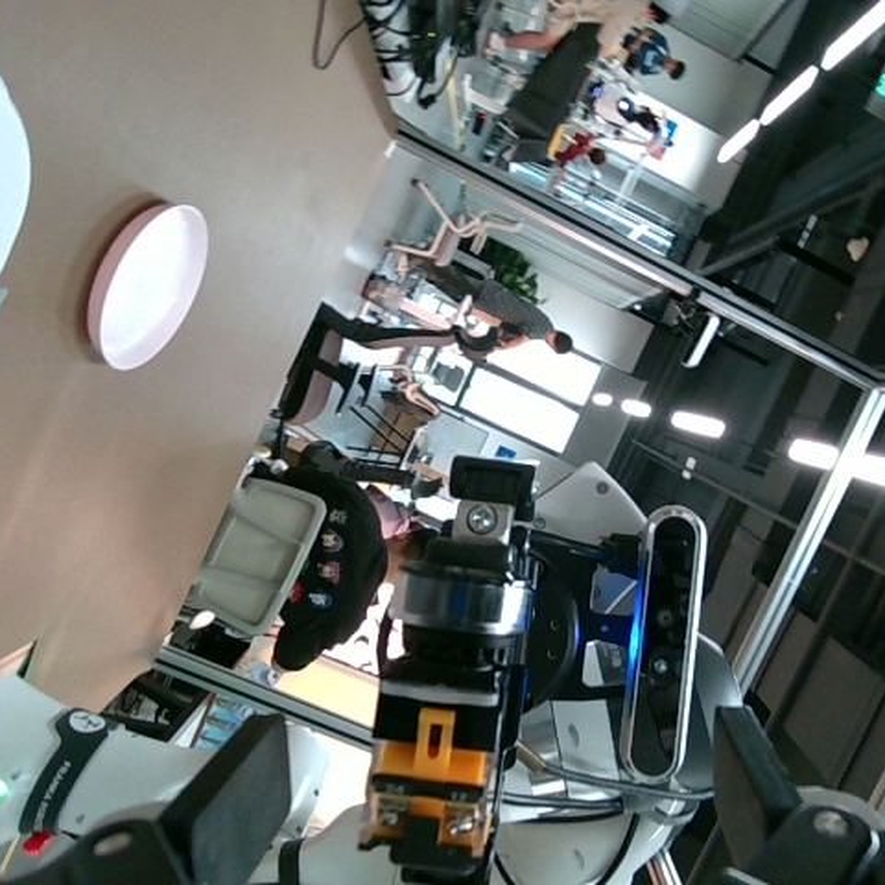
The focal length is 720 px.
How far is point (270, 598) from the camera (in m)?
1.725
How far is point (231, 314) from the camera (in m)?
1.027
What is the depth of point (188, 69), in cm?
65.9
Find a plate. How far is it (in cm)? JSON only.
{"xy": [153, 266], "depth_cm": 73.9}
